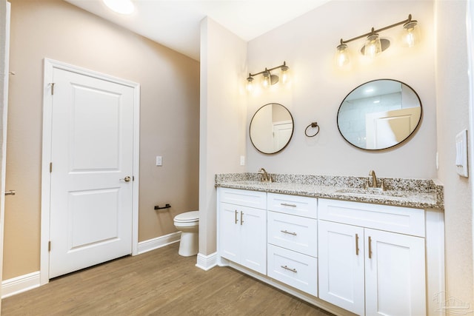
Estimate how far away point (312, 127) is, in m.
2.213
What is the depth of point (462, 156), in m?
0.654
